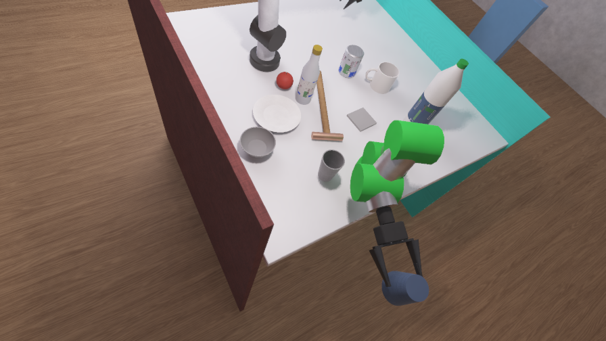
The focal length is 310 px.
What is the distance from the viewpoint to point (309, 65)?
1009 millimetres

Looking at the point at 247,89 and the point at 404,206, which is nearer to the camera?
the point at 247,89

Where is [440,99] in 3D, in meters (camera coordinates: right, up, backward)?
(0.462, 0.237, -1.032)

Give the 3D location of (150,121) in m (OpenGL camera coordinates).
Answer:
(-0.947, 0.304, -1.909)

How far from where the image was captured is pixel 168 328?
1.391m

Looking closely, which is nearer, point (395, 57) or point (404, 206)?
point (395, 57)

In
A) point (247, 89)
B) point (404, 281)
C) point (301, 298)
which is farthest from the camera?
point (301, 298)

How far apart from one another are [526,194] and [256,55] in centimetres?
219.3

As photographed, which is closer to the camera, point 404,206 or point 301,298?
point 301,298

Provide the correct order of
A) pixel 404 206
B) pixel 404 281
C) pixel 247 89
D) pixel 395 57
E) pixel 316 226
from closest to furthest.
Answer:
pixel 404 281
pixel 316 226
pixel 247 89
pixel 395 57
pixel 404 206

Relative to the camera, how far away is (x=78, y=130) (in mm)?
1781

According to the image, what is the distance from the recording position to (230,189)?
0.602 metres

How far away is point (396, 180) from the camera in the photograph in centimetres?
81.3

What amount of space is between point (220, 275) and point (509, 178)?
7.037ft

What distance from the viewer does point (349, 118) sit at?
3.792ft

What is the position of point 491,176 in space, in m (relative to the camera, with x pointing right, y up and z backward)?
(1.389, -0.042, -2.267)

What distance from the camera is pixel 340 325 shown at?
5.074 ft

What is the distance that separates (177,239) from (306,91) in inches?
41.26

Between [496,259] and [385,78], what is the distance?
1.464 m

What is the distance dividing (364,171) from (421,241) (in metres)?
1.283

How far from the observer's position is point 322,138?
1.063 m

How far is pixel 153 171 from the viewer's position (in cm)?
174.9

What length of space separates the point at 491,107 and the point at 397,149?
782 millimetres
